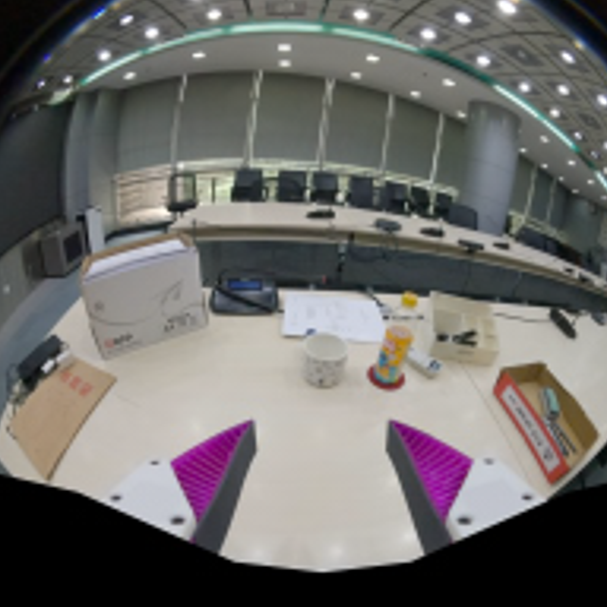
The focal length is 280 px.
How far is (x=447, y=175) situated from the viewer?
219.40 inches

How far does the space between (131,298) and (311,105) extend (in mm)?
5343

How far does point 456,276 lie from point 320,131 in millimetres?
4057

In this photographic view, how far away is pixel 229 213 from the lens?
2.105 m

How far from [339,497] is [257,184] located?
15.381ft

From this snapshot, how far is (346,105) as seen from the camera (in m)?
4.403

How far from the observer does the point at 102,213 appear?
361.2cm

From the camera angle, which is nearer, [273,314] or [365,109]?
[273,314]

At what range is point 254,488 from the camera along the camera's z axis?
35.9 cm

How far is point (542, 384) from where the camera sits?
556 millimetres

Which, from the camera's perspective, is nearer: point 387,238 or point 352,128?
point 387,238

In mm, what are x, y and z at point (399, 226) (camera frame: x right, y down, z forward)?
(733, -609, 1988)

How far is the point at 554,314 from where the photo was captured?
3.075ft

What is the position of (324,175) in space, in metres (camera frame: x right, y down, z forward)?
(0.353, -2.430, 4.830)

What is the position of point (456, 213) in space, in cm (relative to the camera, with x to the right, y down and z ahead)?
(199.8, -123.5, 312.0)

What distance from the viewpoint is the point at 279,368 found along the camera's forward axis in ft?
2.010

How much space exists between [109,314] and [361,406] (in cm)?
60.9

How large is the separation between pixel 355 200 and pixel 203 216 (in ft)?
11.695

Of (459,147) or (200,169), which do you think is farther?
(459,147)

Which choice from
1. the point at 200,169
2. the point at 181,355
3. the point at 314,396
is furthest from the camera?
the point at 200,169

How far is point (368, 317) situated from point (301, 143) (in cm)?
497.4

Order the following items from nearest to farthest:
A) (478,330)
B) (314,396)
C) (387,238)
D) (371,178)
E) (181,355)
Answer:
(314,396) → (181,355) → (478,330) → (387,238) → (371,178)

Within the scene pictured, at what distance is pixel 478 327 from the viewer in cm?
68.8
